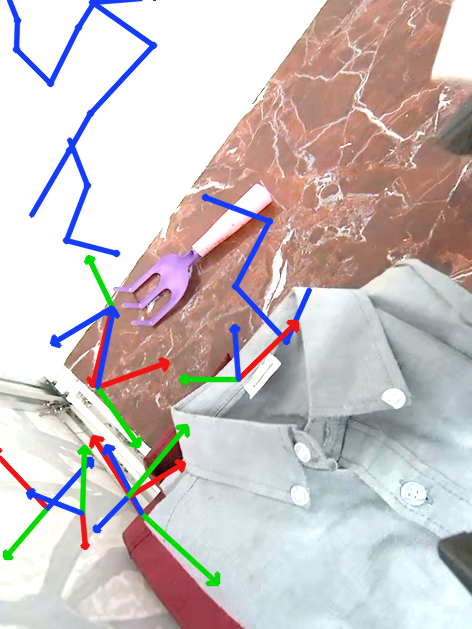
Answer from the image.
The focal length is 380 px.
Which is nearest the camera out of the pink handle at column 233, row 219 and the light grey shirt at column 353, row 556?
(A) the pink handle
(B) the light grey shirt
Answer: (B)
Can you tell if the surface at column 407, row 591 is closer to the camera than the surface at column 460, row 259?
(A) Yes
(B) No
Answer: (A)
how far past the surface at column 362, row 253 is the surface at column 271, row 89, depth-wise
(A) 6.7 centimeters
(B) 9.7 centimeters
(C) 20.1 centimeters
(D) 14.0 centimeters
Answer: (D)
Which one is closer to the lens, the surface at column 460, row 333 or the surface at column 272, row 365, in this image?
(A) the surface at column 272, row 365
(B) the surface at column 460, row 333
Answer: (B)
